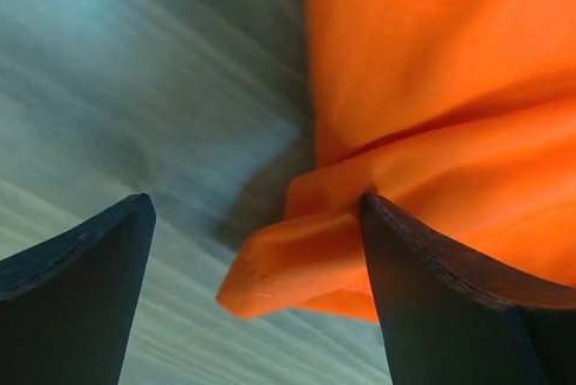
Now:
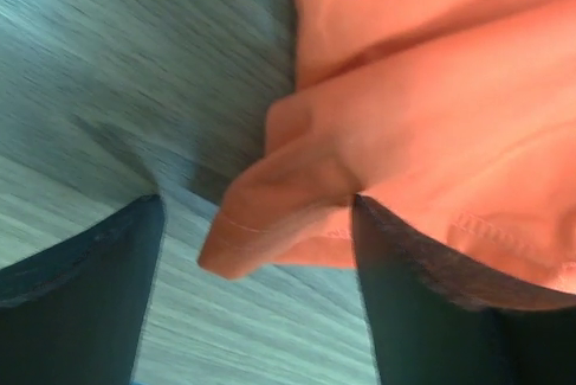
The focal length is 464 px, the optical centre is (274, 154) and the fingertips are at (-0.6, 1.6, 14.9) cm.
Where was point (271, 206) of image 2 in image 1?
[290, 259]
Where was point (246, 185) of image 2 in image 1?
[265, 239]
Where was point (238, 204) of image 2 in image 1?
[257, 253]
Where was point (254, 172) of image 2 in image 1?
[274, 229]
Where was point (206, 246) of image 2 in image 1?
[224, 286]
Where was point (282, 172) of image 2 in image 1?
[301, 231]
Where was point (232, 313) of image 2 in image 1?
[259, 357]
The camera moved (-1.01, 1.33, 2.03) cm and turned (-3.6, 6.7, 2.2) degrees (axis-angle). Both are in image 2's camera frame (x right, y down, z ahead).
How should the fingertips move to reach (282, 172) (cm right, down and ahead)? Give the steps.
Same point in image 1: (301, 231)
Lens distortion: small
With the camera's turn undone = (301, 231) rotated by (3.6, -6.7, -2.2) degrees = (249, 201)
Shift in x = 249 - 282 = -33 px
Pixels from centre = 249 - 274 = -25 px
Depth = (focal length * move right - pixels from centre * move ahead) / shift = (464 * (-1.01) - (-25) * 2.03) / (-33) = (-468.64 - (-50.75)) / (-33) = -417.89 / (-33) = 12.7 cm
Right of the camera = (x - centre x) * depth / focal length = (282 - 274) * 12.7 / 464 = 0.2 cm
Down from the camera = (y - centre y) * depth / focal length = (172 - 154) * 12.7 / 464 = 0.5 cm
From the fingertips = (right, down, depth) - fingertips = (0.2, 0.5, 12.7) - (-0.6, 1.6, 14.9) = (0.8, -1.1, -2.2) cm
If I closed now, would that point be between the fingertips? no
